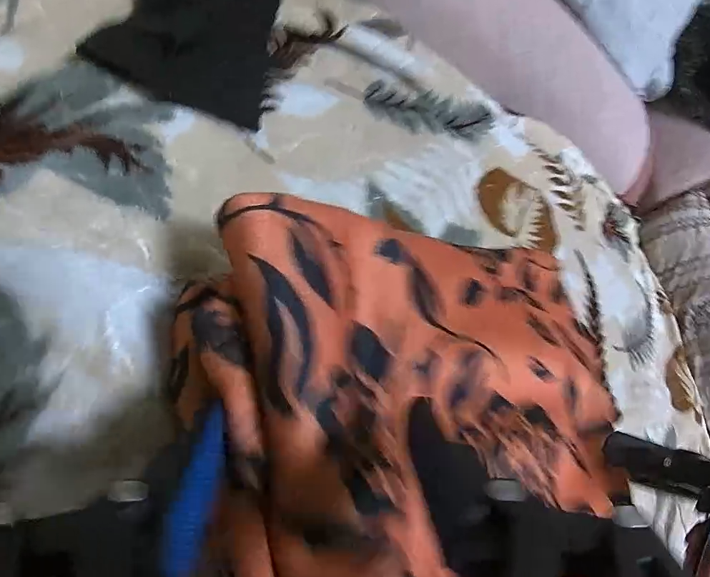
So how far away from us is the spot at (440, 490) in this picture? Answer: About 8.6 cm.
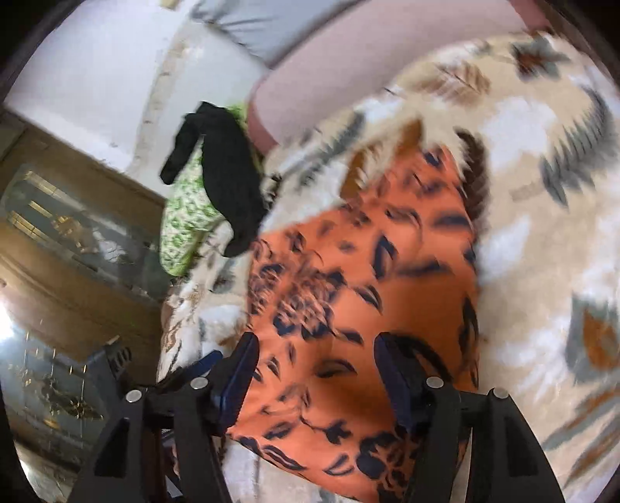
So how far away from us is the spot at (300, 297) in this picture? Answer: About 20.0 cm.
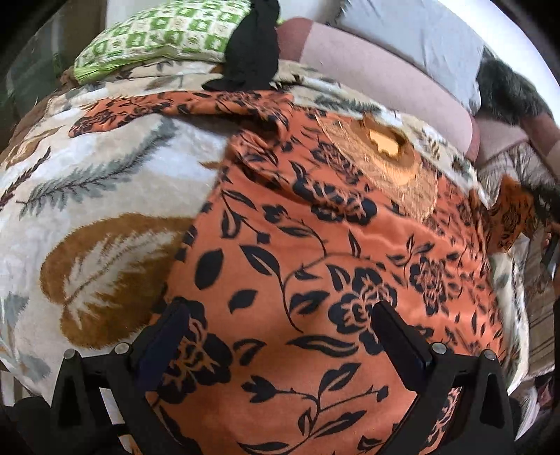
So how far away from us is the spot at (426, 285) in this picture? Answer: About 18.6 cm.
